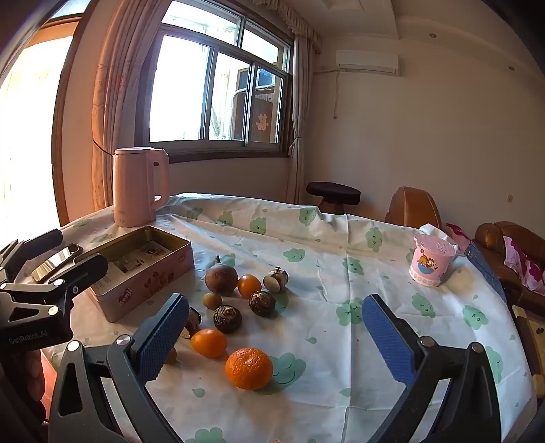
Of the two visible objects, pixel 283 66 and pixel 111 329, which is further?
pixel 283 66

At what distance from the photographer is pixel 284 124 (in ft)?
7.354

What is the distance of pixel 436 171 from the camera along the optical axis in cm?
179.1

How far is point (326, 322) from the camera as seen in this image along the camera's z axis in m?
0.266

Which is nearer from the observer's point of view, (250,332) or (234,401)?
(234,401)

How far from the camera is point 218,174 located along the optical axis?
5.401ft

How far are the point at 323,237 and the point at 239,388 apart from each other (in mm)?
378

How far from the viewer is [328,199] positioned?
2155 mm

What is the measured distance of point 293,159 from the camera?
2373mm

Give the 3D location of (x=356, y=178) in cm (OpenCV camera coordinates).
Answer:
(100.0, -69.0, 237.7)

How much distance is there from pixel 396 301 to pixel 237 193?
5.766 feet

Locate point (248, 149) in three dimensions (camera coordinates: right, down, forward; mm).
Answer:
(-258, -826, 1890)

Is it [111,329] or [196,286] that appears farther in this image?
[196,286]

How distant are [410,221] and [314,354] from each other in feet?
3.986

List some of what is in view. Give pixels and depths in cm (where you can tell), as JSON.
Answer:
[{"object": "smaller orange", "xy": [208, 342], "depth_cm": 19.3}, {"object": "box", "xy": [143, 269]}, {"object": "large orange", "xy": [249, 368], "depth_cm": 16.1}]

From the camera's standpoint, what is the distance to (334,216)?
527mm

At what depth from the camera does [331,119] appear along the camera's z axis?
7.500 feet

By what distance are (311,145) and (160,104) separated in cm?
194.2
